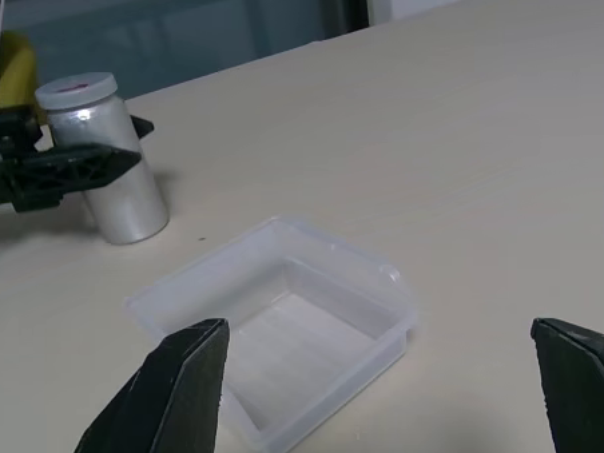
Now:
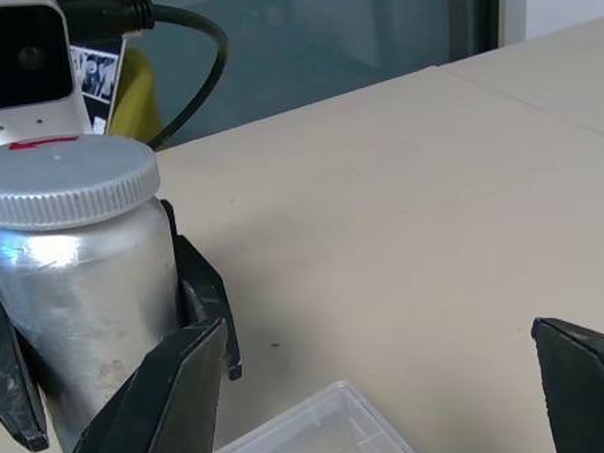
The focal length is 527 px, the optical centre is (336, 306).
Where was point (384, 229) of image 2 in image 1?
[297, 141]
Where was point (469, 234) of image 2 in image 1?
[376, 131]
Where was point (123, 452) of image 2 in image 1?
on the gripper
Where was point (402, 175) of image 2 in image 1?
[306, 103]
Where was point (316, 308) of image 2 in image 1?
[247, 203]
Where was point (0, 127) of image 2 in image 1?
out of view
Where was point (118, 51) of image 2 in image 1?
out of view
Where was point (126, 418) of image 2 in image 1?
on the gripper
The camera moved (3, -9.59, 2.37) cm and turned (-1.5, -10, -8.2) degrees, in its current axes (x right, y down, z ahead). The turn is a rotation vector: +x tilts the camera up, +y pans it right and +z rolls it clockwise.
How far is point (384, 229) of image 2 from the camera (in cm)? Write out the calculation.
Match in image 1: (297, 141)
Lens distortion: small
With the camera's turn undone = (297, 141) rotated by (1.5, 10, 8.2) degrees = (414, 127)
Shift in y = 127 − 229 = -102 px
Pixels from centre = 127 − 306 = -179 px
Depth = (focal length × move down − pixels from centre × move ahead) / shift = (527 × (-9.59) − (-179) × 2.37) / (-102) = (-5053.93 − (-424.23)) / (-102) = -4629.7 / (-102) = 45.4 cm
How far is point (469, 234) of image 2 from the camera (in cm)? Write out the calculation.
Match in image 1: (376, 131)
Lens distortion: small
With the camera's turn undone = (376, 131) rotated by (1.5, 10, 8.2) degrees = (498, 124)
Shift in y = 124 − 234 = -110 px
Pixels from centre = 124 − 306 = -182 px
Depth = (focal length × move down − pixels from centre × move ahead) / shift = (527 × (-9.59) − (-182) × 2.37) / (-110) = (-5053.93 − (-431.34)) / (-110) = -4622.59 / (-110) = 42.0 cm
